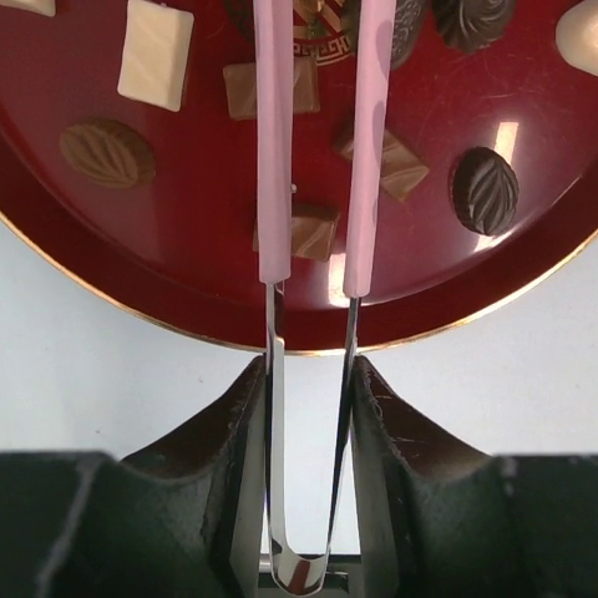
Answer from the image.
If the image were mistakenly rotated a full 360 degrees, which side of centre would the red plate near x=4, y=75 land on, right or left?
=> left
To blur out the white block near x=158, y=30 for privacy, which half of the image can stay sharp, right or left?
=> right
